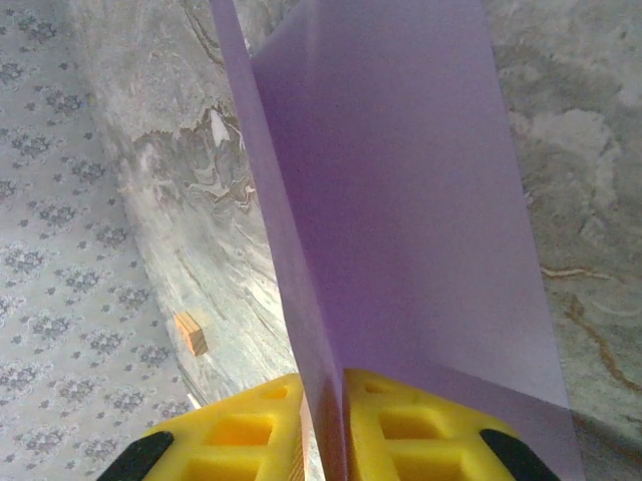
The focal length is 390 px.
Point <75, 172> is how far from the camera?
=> 0.641 meters
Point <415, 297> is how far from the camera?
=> 0.112 meters
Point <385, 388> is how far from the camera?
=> 0.080 meters
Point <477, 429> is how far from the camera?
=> 0.063 meters
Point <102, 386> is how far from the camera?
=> 0.670 meters
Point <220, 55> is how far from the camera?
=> 0.169 meters
